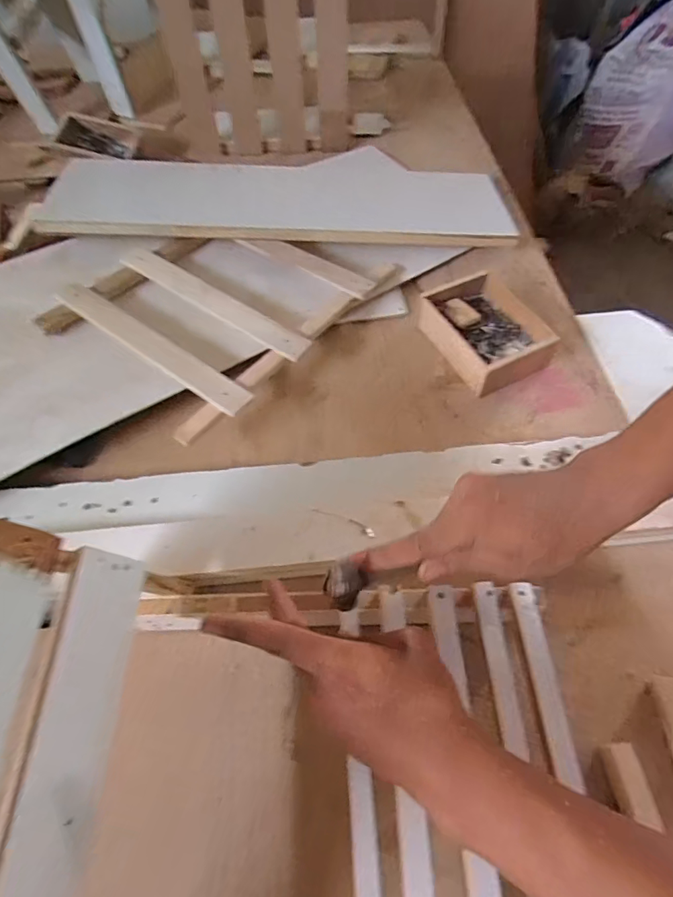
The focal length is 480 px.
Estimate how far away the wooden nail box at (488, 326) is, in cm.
59.2
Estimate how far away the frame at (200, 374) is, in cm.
61.7
